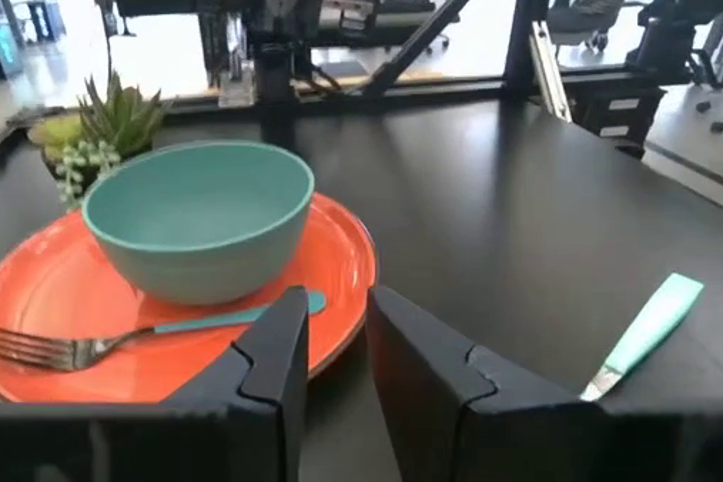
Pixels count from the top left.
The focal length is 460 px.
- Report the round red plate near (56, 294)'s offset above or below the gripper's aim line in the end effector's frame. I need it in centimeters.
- The gripper should go 9.7 centimeters down.
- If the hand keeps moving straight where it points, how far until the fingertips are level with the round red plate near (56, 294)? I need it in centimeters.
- 18.9 centimeters forward.
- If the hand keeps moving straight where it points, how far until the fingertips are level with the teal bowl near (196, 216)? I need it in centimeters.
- 25.1 centimeters forward.
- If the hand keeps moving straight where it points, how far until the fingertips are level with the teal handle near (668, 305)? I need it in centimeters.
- 16.2 centimeters forward.
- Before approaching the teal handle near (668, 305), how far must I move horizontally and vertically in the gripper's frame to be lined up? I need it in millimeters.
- The gripper should go 225 millimeters to the right and 90 millimeters down.
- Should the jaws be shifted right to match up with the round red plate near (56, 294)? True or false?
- False
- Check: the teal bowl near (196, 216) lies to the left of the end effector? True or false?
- True
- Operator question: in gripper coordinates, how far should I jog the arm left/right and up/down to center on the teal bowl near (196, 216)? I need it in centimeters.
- The sideways and vertical offset from the gripper's axis to the teal bowl near (196, 216) is 9.2 centimeters to the left and 5.9 centimeters down.
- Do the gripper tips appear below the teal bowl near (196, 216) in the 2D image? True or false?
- True.
